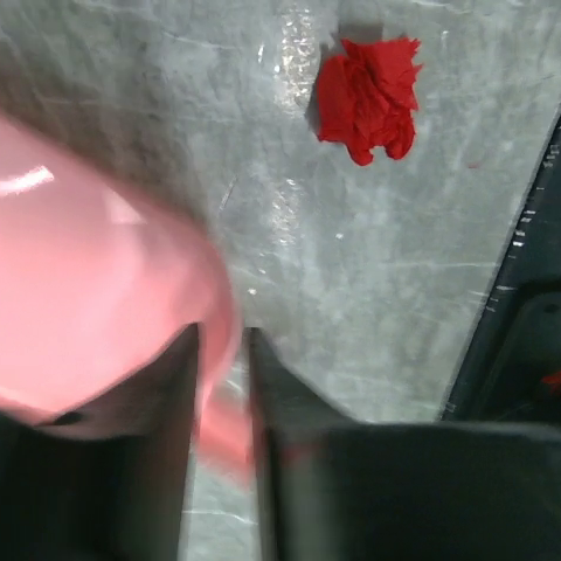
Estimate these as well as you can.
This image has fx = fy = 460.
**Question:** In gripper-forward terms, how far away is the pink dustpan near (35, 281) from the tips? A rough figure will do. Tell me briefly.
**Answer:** Approximately 36 mm.

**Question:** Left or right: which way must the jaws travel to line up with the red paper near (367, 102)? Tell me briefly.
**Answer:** Right for the red paper near (367, 102).

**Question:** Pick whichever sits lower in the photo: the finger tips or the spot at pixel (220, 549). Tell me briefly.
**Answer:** The spot at pixel (220, 549) is lower in the photo.

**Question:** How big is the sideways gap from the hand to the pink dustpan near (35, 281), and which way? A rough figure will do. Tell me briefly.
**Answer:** Close to 78 mm to the left.

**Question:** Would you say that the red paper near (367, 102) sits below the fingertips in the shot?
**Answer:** No.

